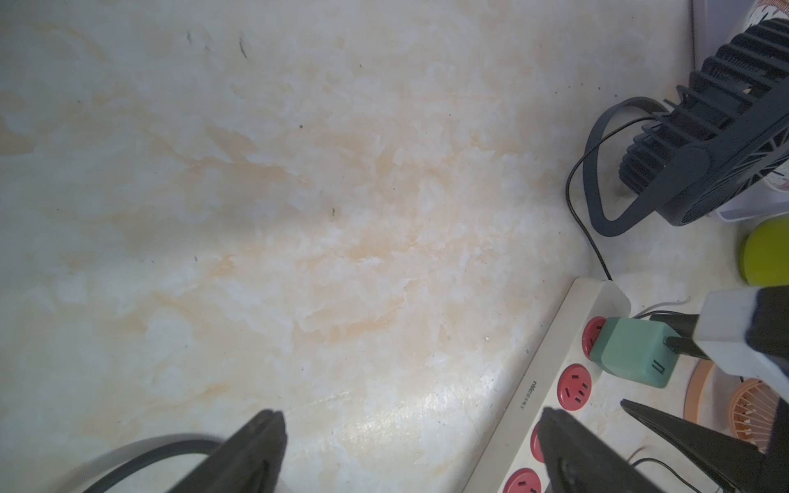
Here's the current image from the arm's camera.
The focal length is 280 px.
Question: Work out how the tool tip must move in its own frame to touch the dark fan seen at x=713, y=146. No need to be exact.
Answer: Right by 0.20m / up by 0.07m / forward by 0.13m.

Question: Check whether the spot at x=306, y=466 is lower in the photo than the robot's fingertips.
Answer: Yes.

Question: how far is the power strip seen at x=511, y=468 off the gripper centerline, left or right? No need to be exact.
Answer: Right by 0.08m.

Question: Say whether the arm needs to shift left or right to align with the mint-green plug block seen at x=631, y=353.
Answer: Right.

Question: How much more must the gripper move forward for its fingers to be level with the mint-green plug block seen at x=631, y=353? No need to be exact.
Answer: 0.09m.

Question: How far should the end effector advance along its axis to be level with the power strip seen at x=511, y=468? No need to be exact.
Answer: 0.06m.

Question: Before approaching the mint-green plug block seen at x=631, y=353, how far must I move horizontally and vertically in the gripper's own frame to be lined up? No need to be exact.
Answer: Right by 0.17m / down by 0.07m.

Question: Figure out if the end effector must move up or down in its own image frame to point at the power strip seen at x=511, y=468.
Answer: Down.

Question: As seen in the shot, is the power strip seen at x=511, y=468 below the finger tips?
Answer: Yes.

